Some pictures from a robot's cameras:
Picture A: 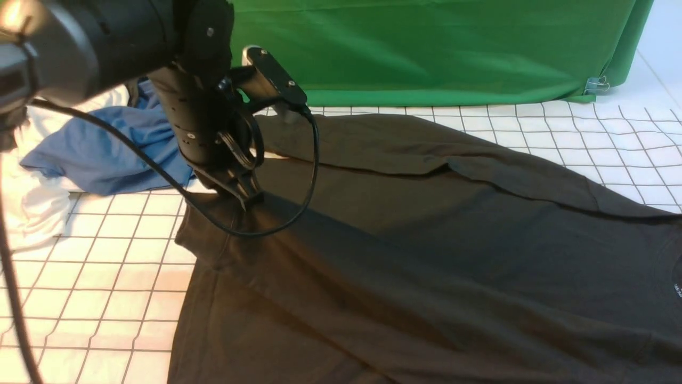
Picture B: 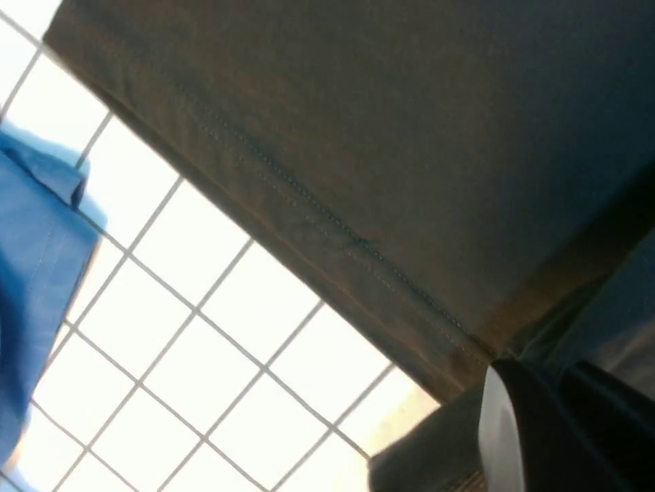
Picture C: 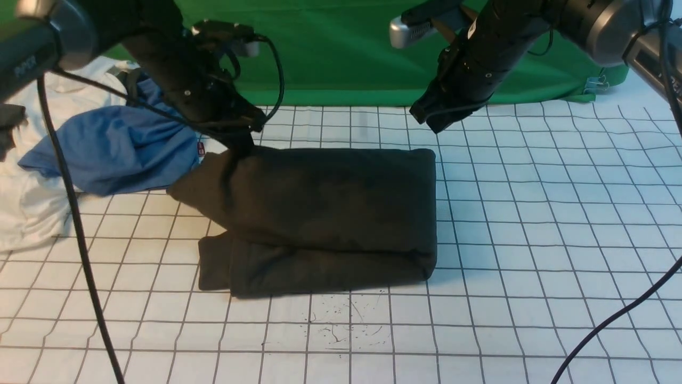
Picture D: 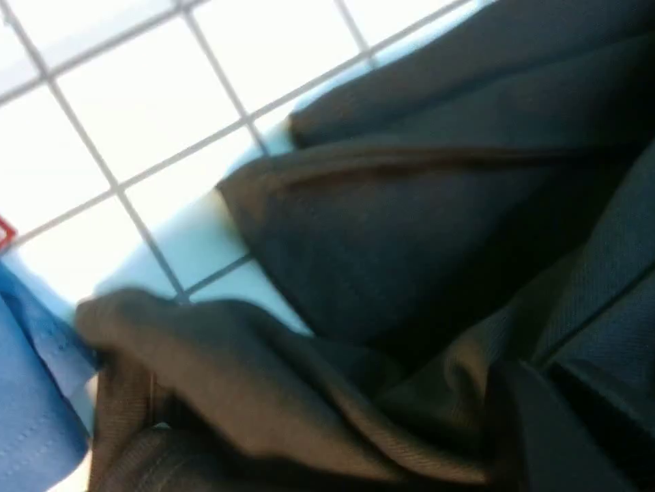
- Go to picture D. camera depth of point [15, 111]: 18.1 centimetres.
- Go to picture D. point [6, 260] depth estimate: 17.9 centimetres.
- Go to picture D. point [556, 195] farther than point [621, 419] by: 12.4 centimetres.
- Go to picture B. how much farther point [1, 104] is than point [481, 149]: 3.4 centimetres.
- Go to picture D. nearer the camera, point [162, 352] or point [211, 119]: Point [162, 352].
